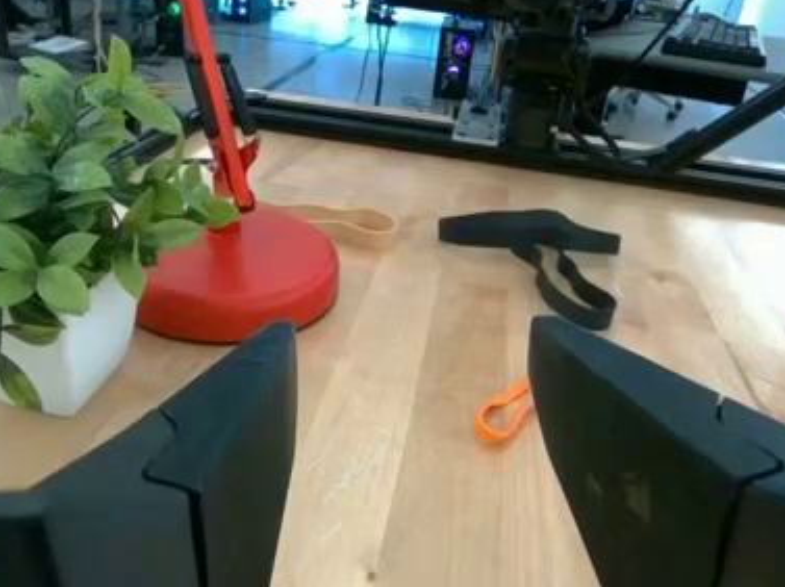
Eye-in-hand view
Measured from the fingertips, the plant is 20.0cm away.
